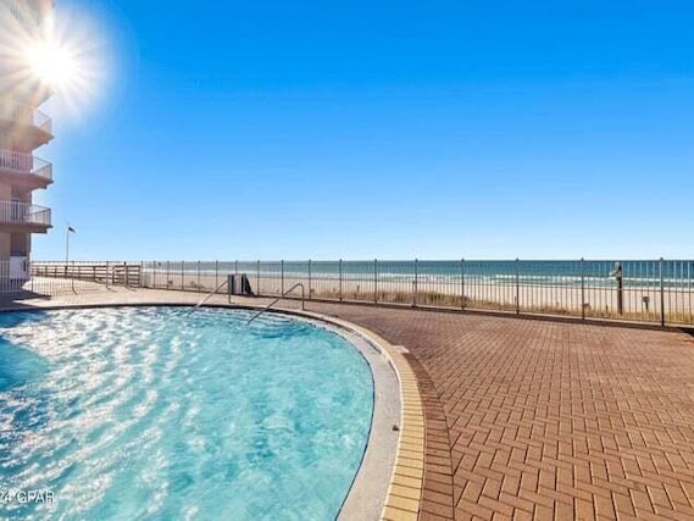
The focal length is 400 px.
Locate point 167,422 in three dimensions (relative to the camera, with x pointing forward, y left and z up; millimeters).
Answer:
(5104, 2232, -2028)

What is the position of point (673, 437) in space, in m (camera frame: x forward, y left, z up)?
(3.55, -2.94, -1.59)

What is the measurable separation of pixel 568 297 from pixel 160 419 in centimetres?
1859

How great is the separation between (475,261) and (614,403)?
1208 cm

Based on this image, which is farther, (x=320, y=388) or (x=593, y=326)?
(x=593, y=326)

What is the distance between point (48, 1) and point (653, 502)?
34.6 m

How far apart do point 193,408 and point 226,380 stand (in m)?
1.34

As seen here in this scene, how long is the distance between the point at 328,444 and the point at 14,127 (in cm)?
2678

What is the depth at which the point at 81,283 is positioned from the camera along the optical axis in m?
22.8

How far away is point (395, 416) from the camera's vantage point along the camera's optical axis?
423 centimetres

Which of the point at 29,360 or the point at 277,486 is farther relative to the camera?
the point at 29,360

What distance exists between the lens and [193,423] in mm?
5076

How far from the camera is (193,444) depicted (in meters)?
4.53

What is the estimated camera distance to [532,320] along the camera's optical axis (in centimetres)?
1060

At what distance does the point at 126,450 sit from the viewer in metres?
4.38

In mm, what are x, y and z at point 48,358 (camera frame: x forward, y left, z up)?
(8126, 5883, -1928)

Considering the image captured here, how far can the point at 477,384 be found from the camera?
16.7ft

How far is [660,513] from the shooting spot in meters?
2.51

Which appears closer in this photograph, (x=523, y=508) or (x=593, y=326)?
(x=523, y=508)

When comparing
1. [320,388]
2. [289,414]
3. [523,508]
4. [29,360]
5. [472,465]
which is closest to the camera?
[523,508]

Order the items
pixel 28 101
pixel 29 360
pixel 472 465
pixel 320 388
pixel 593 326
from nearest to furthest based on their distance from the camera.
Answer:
pixel 472 465
pixel 320 388
pixel 29 360
pixel 593 326
pixel 28 101

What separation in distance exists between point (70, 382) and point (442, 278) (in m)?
11.8

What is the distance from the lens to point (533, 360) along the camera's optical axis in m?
6.37
